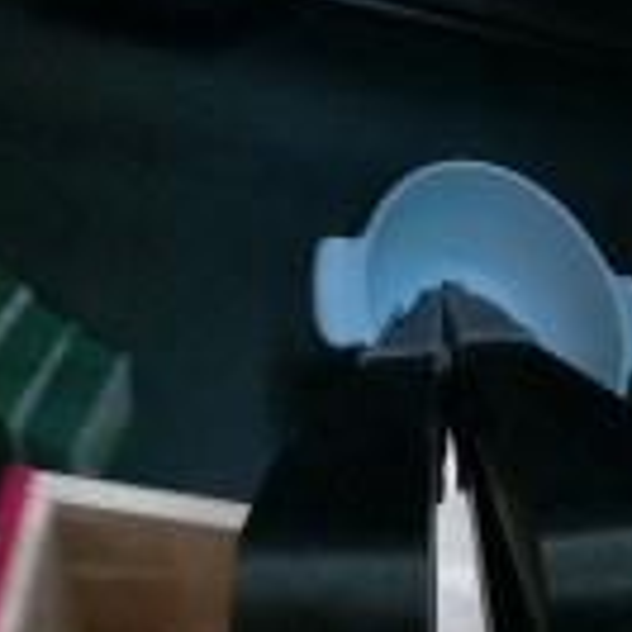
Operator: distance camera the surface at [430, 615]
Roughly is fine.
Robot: The surface at [430, 615] sits about 0.07 meters away.
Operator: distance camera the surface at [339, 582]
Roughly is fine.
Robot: The surface at [339, 582] sits about 0.07 meters away.
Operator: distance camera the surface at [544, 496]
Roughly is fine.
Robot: The surface at [544, 496] sits about 0.08 meters away.
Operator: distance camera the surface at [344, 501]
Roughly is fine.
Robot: The surface at [344, 501] sits about 0.08 meters away.
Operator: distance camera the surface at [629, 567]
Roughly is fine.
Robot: The surface at [629, 567] sits about 0.07 meters away.
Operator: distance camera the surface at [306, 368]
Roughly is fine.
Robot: The surface at [306, 368] sits about 0.36 meters away.
